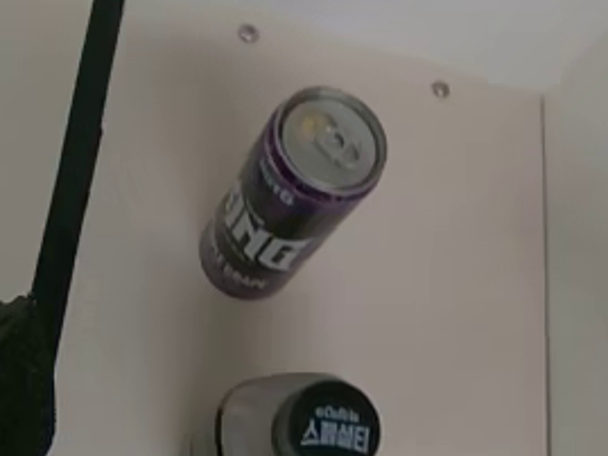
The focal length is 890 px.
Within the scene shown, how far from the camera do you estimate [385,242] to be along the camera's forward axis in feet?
1.869

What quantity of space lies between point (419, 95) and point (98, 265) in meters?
0.252

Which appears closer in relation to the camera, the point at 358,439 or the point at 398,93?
the point at 358,439

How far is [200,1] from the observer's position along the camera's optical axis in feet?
1.959

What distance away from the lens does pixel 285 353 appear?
521 millimetres

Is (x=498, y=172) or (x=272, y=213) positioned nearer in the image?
(x=272, y=213)

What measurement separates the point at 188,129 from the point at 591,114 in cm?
26.6

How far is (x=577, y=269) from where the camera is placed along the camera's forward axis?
1.857ft

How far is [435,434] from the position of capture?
1.738 ft

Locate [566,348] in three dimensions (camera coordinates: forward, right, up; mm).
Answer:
(558, 170, -78)

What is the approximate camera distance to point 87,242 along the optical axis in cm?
51.2

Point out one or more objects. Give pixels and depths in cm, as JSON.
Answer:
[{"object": "can", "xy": [292, 190], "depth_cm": 40.2}]

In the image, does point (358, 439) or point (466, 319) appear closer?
point (358, 439)

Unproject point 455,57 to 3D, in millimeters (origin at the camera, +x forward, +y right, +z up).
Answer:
(631, 109, 121)

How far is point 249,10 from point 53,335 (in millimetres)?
253

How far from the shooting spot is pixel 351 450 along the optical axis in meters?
0.341

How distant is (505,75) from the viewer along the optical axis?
643mm

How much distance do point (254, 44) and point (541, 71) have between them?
8.12 inches
